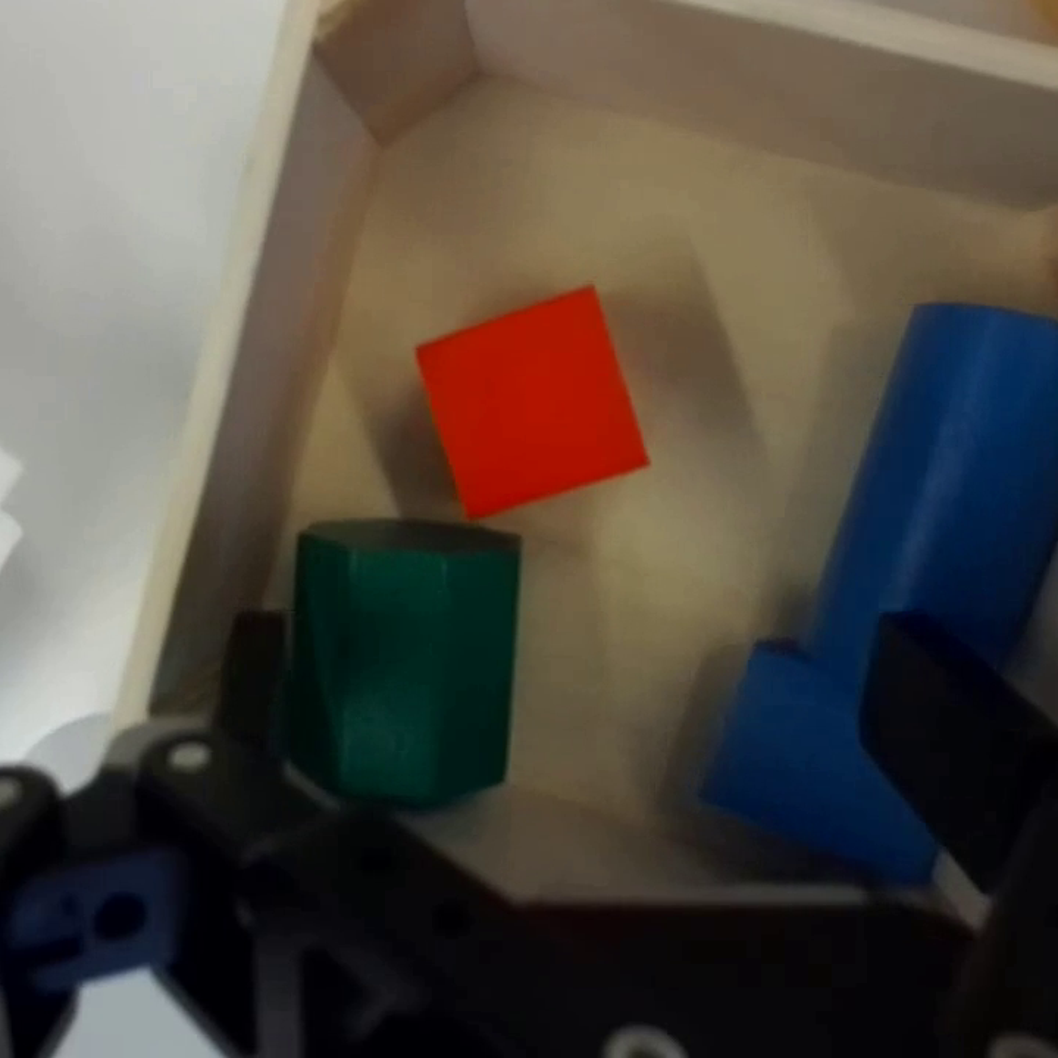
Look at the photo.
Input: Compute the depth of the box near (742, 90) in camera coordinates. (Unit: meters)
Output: 0.168 m or so.
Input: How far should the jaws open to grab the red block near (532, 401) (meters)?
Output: Maybe 0.031 m.
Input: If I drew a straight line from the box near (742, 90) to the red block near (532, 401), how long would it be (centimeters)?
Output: Estimated: 5.8 cm.
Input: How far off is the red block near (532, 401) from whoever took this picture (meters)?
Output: It's 0.175 m away.
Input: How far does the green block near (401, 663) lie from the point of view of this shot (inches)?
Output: The depth is 6.7 in.
